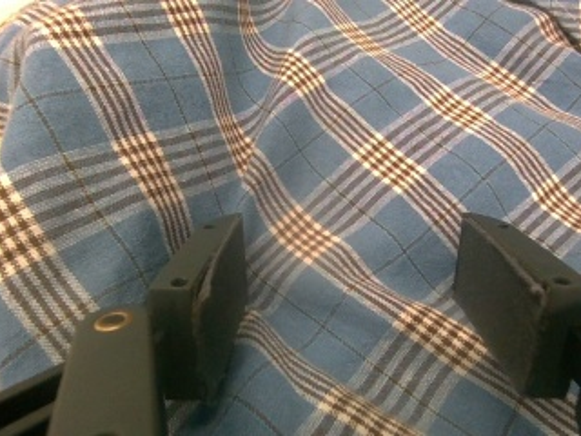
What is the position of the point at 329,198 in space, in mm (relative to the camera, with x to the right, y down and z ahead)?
(14, -7, 136)

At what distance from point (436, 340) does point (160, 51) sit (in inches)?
4.68

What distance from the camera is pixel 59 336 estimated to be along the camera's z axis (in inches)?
3.31

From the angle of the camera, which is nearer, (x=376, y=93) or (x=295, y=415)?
(x=295, y=415)

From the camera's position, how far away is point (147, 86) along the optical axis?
0.125 meters

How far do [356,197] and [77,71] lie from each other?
9.2 cm

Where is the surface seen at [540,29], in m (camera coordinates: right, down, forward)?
(0.108, -0.081, 0.163)

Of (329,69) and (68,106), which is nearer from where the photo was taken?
(68,106)

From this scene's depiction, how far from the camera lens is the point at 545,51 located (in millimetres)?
159

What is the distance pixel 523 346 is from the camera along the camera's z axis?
0.229 ft

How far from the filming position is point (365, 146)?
141mm

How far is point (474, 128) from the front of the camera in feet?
0.472

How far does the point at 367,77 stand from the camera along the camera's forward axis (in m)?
0.156

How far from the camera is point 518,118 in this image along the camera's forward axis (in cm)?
14.7

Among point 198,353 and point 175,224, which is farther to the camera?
point 175,224

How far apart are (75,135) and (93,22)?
0.119ft

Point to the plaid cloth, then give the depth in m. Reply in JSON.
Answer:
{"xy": [365, 137], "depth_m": 0.143}

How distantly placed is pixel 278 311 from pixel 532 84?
0.142 m
